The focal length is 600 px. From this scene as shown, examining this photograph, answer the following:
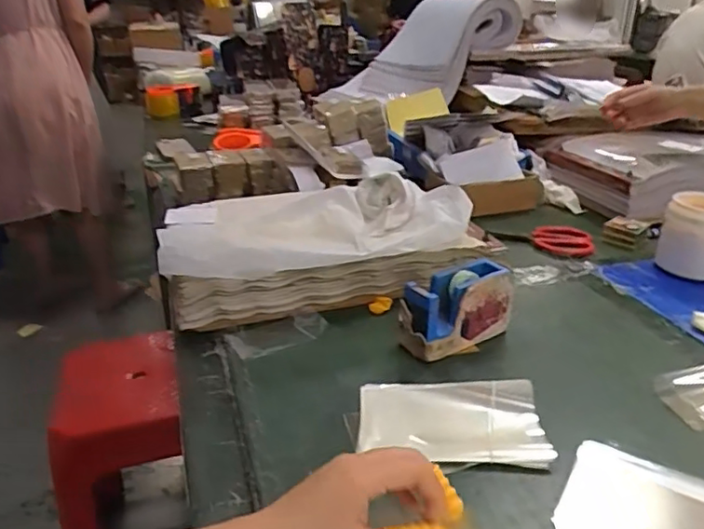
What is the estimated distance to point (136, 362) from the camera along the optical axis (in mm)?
1132

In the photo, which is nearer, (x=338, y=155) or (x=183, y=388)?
(x=183, y=388)

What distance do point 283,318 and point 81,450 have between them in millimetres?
537

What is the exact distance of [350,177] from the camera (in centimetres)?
106.3

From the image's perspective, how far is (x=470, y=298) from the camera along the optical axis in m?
0.658

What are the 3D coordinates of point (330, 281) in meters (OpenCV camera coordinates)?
(-0.028, 0.022, 0.764)

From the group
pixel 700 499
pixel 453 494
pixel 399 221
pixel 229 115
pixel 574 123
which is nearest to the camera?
pixel 453 494

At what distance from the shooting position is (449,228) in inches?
32.10

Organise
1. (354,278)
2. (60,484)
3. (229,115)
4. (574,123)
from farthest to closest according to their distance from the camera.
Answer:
(229,115)
(574,123)
(60,484)
(354,278)

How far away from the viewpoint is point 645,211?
1.033 m

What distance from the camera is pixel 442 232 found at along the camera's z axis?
81.2 centimetres

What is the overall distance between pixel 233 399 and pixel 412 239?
319mm

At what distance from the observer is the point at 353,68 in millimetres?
2092

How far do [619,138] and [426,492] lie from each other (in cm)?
108.6

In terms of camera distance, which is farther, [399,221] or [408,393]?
[399,221]

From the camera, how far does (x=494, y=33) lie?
5.165ft

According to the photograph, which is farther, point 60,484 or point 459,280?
point 60,484

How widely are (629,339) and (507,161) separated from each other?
0.483 meters

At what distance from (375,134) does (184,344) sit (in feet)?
2.248

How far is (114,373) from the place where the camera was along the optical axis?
1.130 meters

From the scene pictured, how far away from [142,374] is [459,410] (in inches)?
28.90

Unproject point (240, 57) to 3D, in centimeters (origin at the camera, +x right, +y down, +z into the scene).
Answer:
(-32.8, -61.1, 175.7)

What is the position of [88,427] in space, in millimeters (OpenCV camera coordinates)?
(-449, 277, 1015)
